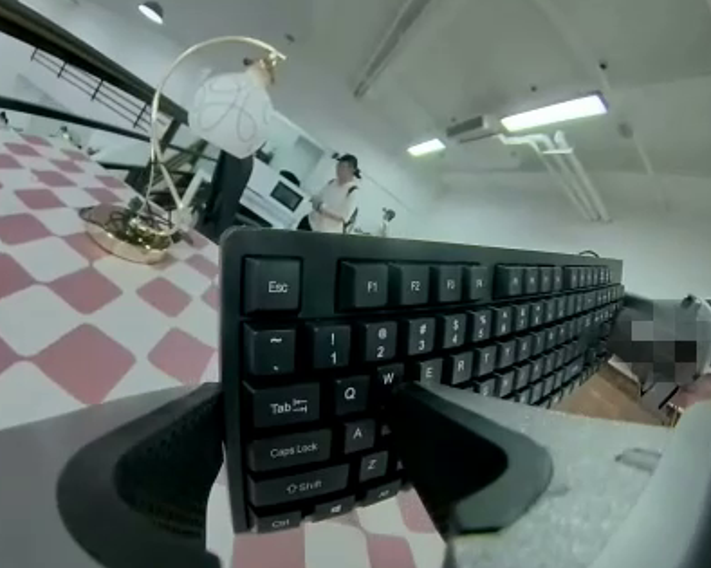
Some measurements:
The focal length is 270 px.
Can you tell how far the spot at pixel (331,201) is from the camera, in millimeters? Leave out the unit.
2299
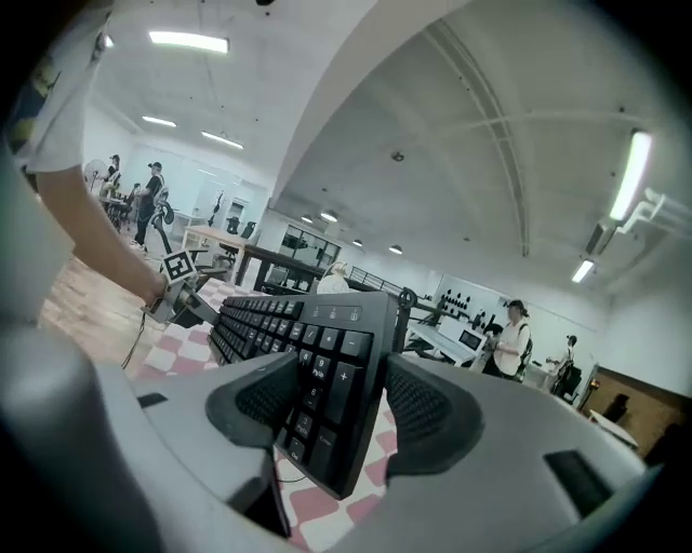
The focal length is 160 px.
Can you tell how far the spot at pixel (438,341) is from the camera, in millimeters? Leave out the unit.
1626
